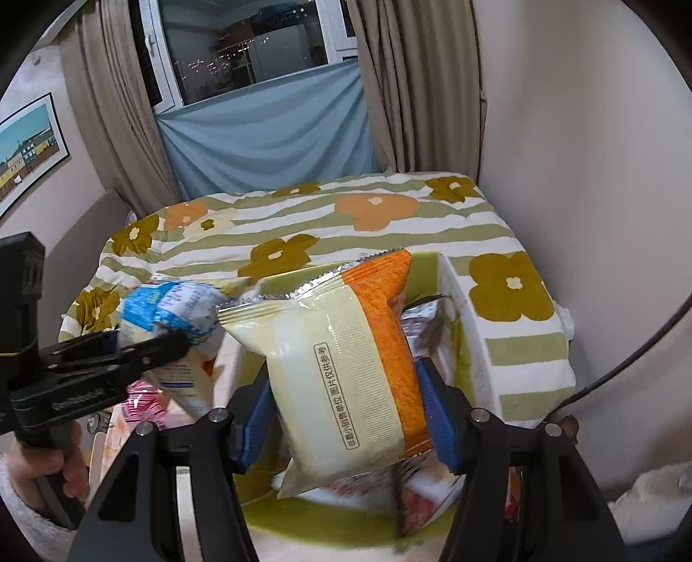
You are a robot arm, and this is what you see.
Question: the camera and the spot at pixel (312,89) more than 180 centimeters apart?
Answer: nope

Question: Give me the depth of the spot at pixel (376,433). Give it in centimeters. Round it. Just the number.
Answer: 9

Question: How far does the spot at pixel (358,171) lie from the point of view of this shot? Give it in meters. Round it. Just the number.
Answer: 1.40

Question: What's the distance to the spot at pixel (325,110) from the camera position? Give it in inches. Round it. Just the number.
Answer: 45

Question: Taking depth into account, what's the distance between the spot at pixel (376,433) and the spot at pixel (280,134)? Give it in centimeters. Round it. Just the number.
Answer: 151

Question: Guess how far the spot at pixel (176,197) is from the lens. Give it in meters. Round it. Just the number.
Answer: 1.29

